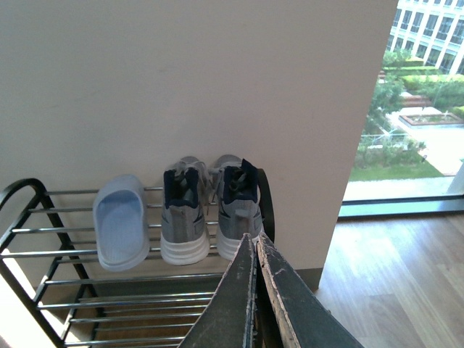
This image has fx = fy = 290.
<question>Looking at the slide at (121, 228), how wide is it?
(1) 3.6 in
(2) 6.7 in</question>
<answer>(1) 3.6 in</answer>
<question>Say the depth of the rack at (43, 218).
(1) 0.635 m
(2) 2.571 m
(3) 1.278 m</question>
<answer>(1) 0.635 m</answer>
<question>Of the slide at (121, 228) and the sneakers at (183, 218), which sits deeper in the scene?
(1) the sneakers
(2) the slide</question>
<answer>(2) the slide</answer>
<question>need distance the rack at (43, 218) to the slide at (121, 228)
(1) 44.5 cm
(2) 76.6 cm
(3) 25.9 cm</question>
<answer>(3) 25.9 cm</answer>
